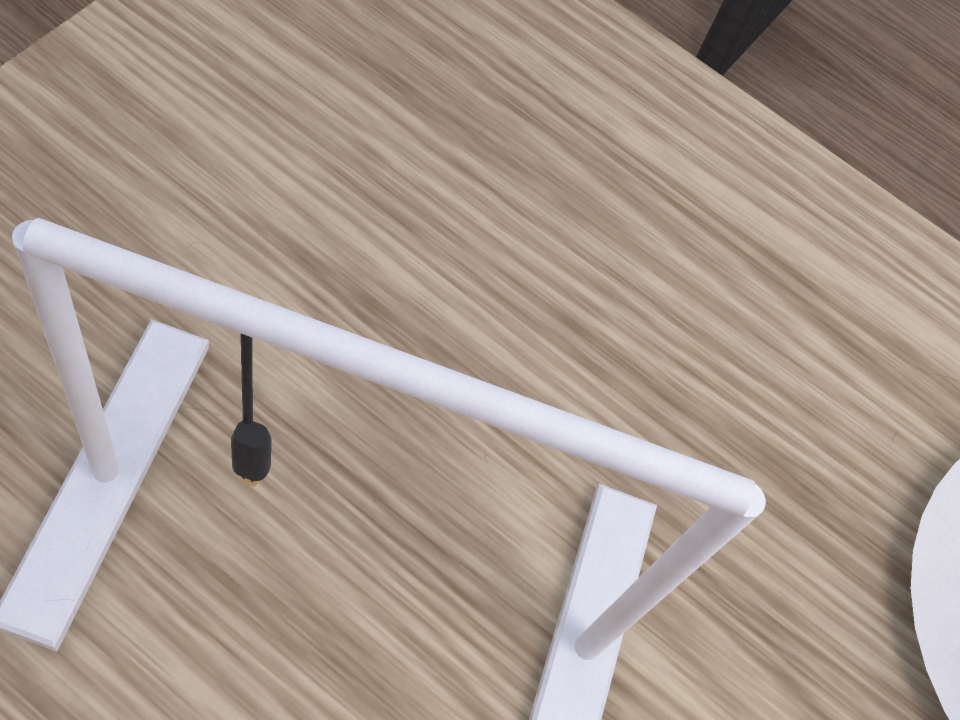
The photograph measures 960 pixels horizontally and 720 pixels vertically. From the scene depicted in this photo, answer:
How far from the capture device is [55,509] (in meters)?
0.53

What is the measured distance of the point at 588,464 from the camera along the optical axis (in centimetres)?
59.3

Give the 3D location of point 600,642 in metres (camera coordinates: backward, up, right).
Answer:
(-0.508, -0.122, 0.052)

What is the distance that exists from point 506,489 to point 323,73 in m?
0.27

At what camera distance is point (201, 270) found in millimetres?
605

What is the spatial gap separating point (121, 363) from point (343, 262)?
0.12 meters

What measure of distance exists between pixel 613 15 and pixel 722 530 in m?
0.45

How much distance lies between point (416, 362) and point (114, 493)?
23.6 centimetres

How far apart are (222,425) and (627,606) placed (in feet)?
0.73

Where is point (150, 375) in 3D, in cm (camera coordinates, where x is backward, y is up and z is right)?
(-56.2, -0.7, -15.7)

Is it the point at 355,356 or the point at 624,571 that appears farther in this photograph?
the point at 624,571

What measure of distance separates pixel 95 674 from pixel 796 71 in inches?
67.59

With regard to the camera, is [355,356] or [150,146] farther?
[150,146]

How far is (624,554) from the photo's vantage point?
0.56m

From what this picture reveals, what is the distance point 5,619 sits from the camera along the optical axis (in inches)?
19.75

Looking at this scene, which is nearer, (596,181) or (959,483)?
(959,483)

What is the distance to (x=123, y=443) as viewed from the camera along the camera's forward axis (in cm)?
54.5

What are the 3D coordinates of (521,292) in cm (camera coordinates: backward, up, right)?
(-63.2, 3.6, 2.2)

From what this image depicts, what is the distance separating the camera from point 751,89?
192.0 cm

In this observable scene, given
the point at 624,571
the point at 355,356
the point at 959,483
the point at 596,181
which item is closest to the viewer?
the point at 355,356

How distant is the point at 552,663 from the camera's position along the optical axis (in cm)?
53.3

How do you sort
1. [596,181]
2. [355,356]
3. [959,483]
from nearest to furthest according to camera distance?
[355,356]
[959,483]
[596,181]

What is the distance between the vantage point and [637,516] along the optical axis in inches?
22.51
